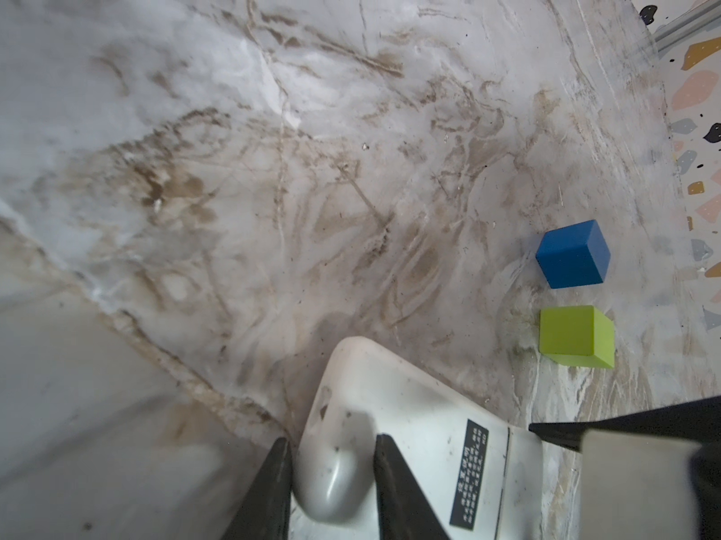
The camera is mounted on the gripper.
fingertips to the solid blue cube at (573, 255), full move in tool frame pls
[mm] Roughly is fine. 160 millimetres right, then 14 millimetres up, then 122 millimetres forward.
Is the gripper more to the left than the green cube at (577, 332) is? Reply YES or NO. YES.
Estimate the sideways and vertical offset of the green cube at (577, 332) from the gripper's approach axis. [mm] 153 millimetres right, then 22 millimetres down.
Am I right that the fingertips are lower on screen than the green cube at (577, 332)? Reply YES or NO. YES.
